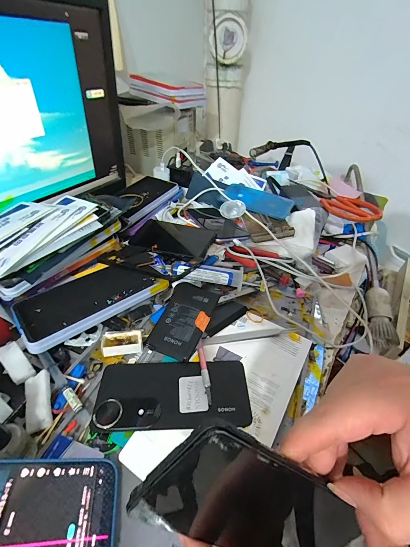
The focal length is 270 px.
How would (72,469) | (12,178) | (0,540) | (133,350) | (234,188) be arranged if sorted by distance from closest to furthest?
(0,540)
(72,469)
(133,350)
(12,178)
(234,188)

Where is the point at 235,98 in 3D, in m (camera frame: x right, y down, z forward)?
(0.097, -0.550, 0.841)

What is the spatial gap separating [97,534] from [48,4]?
582 millimetres

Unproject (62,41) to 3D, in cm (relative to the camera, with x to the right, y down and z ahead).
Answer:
(-19.9, -32.3, 37.2)

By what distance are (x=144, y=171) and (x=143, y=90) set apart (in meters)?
0.184

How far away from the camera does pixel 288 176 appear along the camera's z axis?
26.74 inches

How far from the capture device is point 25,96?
0.361 metres

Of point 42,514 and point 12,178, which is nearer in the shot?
point 42,514

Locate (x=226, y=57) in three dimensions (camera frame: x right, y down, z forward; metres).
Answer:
(0.060, -0.589, 0.728)

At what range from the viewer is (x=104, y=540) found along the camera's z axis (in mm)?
200

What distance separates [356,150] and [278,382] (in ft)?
3.587

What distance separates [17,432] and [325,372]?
0.332 m

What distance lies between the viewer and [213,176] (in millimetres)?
634

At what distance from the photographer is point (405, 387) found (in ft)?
0.462

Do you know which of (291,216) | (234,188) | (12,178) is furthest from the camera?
(234,188)

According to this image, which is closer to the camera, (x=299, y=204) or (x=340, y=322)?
(x=340, y=322)

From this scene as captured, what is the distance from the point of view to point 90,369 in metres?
0.323

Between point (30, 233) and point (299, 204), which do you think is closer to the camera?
point (30, 233)

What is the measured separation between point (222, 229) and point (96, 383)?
1.298ft

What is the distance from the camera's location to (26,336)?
30.3cm

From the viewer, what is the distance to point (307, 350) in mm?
342

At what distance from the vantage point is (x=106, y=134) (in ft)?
1.661

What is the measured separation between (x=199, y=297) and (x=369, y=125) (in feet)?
3.044
